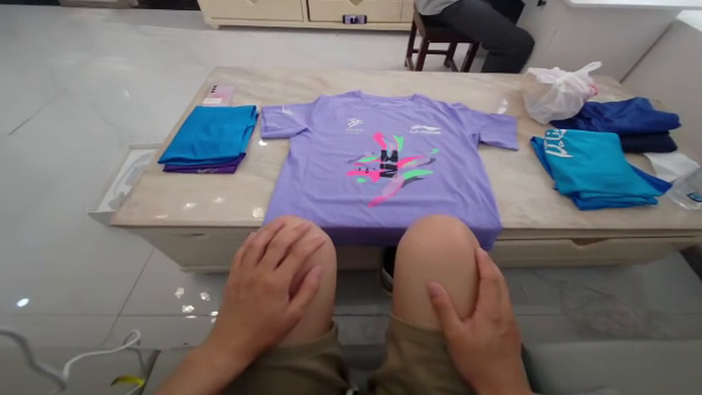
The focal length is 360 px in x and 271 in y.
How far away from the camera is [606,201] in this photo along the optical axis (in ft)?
2.44

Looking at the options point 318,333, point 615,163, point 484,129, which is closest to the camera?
point 318,333

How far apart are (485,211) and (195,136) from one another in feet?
2.26

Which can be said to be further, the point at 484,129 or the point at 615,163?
the point at 484,129

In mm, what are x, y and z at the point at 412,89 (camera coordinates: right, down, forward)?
(191, -449, 1054)

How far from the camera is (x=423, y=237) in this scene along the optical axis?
0.51 m

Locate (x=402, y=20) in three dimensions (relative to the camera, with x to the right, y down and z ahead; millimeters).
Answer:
(321, -1482, 2003)

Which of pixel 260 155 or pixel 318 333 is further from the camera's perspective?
pixel 260 155

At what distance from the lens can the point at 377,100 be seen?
0.97m

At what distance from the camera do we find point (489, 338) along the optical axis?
428mm

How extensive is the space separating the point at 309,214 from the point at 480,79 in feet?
2.54

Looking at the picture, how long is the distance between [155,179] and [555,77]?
3.329 feet

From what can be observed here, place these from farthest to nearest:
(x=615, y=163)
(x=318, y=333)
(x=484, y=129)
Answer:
(x=484, y=129) → (x=615, y=163) → (x=318, y=333)

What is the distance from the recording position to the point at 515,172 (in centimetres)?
81.4

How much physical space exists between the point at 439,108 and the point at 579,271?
0.78 m

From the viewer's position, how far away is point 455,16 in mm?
1218

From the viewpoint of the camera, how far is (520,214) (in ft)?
2.48

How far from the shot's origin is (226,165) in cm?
81.7

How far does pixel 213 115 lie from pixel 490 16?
1122 millimetres

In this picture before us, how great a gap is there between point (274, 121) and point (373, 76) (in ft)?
1.30

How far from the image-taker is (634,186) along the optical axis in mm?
746

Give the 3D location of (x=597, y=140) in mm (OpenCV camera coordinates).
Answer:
(584, -176, 811)
